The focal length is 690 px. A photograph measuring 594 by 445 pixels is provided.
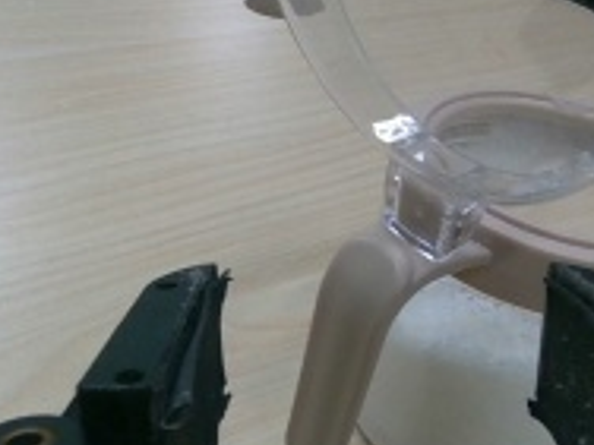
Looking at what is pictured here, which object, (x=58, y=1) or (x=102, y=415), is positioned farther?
(x=58, y=1)

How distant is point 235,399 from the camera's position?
0.686 feet

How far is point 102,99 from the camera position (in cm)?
35.0

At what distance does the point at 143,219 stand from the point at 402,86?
171 mm

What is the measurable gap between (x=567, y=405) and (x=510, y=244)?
4.9 centimetres

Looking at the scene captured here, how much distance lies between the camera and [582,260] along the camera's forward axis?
13.2cm

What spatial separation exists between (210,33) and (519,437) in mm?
334

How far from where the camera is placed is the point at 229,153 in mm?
322

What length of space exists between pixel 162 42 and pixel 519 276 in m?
0.32

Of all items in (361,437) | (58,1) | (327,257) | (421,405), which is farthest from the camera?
(58,1)

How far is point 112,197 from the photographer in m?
0.28

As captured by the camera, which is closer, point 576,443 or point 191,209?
point 576,443

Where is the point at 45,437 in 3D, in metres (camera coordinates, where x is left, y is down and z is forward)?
(0.025, 0.021, 0.068)

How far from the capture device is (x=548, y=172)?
0.11m

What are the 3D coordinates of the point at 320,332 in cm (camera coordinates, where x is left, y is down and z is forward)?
(-0.5, 2.3, 14.3)

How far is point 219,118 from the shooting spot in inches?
13.72

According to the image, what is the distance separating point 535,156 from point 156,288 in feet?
0.21

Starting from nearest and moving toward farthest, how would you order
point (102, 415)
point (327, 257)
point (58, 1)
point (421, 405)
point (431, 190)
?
1. point (102, 415)
2. point (431, 190)
3. point (421, 405)
4. point (327, 257)
5. point (58, 1)

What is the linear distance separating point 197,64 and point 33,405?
0.24 metres

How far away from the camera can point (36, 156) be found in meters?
0.30

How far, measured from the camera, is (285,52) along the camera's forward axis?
0.42m

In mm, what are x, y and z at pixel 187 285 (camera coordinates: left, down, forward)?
(15, 9, 94)

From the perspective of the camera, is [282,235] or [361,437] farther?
[282,235]
